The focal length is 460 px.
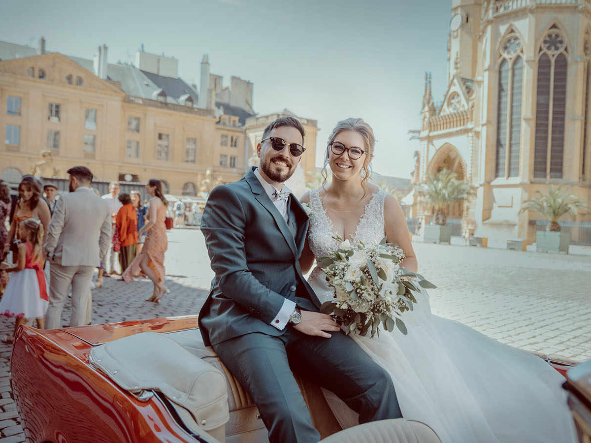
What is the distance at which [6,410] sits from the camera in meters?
3.68

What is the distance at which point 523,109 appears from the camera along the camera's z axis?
113 ft

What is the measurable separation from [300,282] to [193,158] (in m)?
53.2

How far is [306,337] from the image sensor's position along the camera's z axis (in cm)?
234

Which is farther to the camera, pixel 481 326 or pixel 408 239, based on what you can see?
pixel 481 326

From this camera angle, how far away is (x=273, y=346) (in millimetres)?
2171

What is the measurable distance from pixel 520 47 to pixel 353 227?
3800cm

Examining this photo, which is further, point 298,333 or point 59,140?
point 59,140

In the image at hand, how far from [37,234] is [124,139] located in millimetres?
47663

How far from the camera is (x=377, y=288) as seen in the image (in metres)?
2.24

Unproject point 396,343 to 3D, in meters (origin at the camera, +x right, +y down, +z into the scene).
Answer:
(0.55, 0.67, 2.48)

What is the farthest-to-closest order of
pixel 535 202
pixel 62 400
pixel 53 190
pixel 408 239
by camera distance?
pixel 535 202
pixel 53 190
pixel 408 239
pixel 62 400

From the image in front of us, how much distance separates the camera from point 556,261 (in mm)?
19499

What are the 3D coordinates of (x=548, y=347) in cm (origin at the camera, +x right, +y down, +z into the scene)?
(330, 164, 585)

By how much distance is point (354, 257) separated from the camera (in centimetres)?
233

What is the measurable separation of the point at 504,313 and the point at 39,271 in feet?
23.9

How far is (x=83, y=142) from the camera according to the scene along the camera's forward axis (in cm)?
4738

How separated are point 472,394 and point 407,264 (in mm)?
890

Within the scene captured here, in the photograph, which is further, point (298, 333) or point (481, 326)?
point (481, 326)

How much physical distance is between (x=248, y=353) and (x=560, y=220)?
1376 inches

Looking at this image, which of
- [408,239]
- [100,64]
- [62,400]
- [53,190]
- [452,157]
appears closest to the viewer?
[62,400]

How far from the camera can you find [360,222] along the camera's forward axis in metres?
3.18

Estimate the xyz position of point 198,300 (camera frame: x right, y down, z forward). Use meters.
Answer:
(-1.75, 1.43, 8.29)
